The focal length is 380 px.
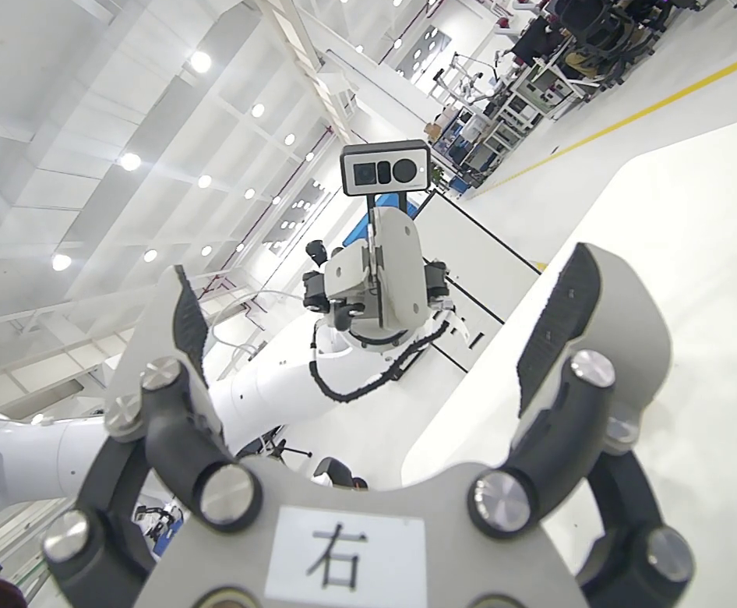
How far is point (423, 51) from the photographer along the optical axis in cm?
535.3

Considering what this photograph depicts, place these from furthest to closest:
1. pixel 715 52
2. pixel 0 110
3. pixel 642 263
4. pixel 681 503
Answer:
pixel 0 110 → pixel 715 52 → pixel 642 263 → pixel 681 503

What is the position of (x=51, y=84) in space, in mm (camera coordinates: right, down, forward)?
(-2479, -1683, 2438)

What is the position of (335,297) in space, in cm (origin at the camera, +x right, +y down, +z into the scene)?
(-1.6, -0.4, 19.9)

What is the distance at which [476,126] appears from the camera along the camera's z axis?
5.439 m

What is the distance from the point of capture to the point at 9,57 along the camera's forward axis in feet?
6.842

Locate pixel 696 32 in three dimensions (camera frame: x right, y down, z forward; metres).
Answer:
(2.496, -2.009, 2.469)

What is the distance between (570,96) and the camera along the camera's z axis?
443.3 cm

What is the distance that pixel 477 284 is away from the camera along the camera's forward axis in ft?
7.240

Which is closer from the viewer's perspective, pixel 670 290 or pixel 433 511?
pixel 433 511

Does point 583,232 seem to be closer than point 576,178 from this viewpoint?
Yes

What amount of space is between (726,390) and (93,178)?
4.289m

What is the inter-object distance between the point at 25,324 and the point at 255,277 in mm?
3100

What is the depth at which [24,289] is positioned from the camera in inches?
137.40

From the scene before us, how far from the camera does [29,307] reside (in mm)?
3681

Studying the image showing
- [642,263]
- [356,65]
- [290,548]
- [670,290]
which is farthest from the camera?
[356,65]

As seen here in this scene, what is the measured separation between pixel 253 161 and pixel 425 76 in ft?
9.901

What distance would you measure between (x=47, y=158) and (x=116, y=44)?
111.5 cm

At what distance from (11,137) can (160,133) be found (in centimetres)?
134.2

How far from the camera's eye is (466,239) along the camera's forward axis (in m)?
2.175

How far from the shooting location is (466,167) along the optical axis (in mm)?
5809

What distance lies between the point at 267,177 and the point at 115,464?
6213mm

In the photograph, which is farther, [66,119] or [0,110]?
[66,119]
